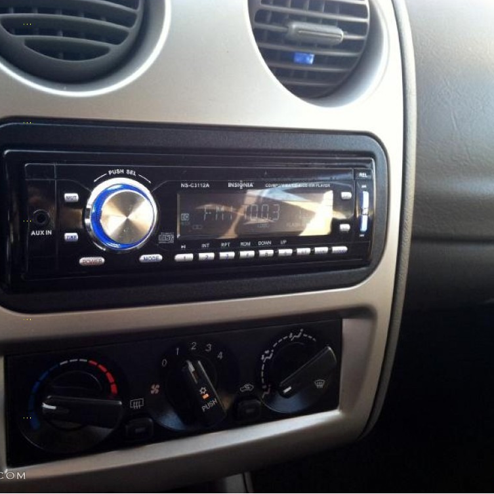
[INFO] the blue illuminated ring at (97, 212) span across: 0.04 m
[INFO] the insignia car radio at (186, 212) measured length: 0.18 m
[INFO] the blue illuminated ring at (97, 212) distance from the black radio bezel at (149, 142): 0.04 m
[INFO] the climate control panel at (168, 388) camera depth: 0.47 m
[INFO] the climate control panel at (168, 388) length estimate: 0.18 m
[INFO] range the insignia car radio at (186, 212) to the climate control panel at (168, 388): 0.10 m
